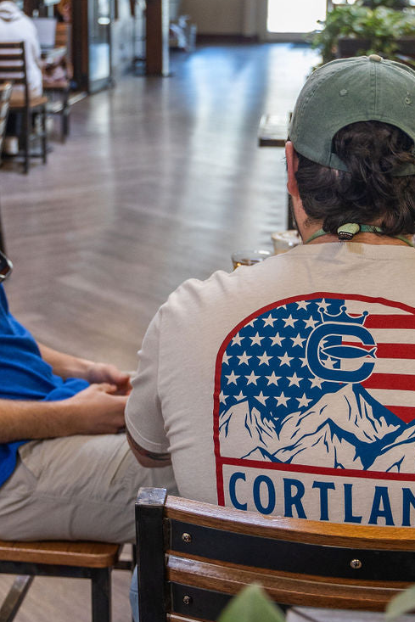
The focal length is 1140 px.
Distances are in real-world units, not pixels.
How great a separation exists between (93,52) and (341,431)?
1242 centimetres

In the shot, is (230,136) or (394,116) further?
(230,136)

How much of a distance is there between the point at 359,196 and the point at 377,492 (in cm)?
38

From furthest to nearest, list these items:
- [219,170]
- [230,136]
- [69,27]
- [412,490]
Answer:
[69,27] > [230,136] > [219,170] > [412,490]

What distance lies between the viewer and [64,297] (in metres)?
5.14

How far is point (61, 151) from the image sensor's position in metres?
9.37

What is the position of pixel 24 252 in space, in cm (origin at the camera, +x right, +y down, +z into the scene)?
(-97, -31, 599)

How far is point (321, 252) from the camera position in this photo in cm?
141

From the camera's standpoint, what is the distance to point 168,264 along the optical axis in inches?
227

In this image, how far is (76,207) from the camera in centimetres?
716

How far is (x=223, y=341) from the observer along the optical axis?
4.48 feet

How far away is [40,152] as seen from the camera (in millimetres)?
9186

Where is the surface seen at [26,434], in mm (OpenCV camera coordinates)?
(-325, 220, 2043)

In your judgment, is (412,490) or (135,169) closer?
(412,490)

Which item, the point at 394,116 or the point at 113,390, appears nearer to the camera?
the point at 394,116

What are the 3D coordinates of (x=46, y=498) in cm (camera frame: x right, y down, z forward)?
(-29, 33, 203)

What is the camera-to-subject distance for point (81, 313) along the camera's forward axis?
4.90m

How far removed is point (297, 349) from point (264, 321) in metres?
0.05

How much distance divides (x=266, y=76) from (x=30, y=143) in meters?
6.43

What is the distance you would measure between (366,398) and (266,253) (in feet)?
3.34

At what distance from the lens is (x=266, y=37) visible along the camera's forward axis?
70.2 ft

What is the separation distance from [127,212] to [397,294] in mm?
5677

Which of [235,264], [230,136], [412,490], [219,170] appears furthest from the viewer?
[230,136]
